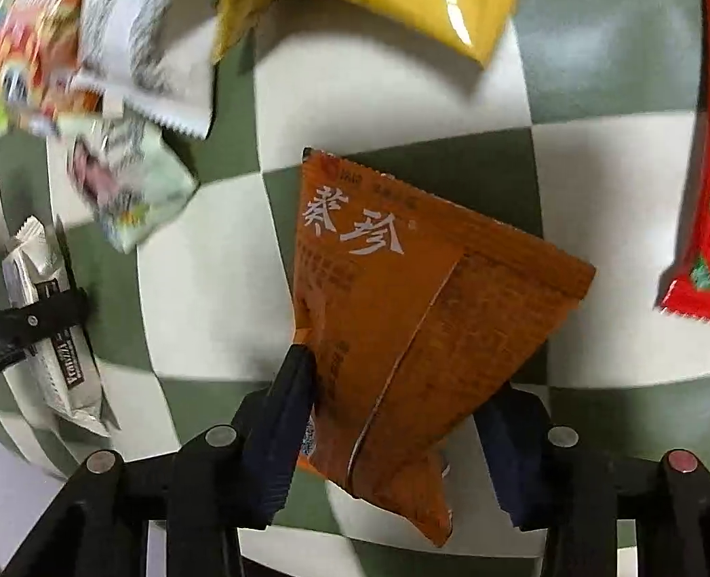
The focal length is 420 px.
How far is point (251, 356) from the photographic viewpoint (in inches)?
5.77

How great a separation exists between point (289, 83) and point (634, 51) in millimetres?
96

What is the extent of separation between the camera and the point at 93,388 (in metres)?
0.201

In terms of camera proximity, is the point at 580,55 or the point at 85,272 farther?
the point at 85,272

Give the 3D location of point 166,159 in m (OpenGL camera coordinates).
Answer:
(-0.069, 0.044, -0.134)

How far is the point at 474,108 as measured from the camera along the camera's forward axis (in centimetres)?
9.4

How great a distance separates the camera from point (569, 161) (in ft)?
0.289

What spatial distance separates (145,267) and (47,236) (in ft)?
0.293

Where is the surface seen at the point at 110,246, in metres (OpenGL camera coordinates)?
(-0.110, 0.016, -0.164)

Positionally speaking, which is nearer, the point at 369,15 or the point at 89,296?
the point at 369,15

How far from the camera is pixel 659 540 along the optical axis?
4.5cm

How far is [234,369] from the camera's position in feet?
0.498

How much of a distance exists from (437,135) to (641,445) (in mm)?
111

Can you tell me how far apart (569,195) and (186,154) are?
0.123 m

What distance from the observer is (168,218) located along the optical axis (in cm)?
14.4

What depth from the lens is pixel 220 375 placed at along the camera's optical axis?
156 mm

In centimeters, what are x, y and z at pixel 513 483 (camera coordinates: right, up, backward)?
(2.8, -3.6, -6.6)

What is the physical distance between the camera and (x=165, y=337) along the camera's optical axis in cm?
16.3

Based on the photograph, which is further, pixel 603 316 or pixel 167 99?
pixel 167 99

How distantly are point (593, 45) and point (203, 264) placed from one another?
0.457 ft

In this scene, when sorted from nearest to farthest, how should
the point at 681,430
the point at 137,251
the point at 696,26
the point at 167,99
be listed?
the point at 696,26
the point at 681,430
the point at 167,99
the point at 137,251

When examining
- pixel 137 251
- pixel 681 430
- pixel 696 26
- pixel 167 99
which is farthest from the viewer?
pixel 137 251

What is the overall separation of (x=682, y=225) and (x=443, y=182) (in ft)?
0.212
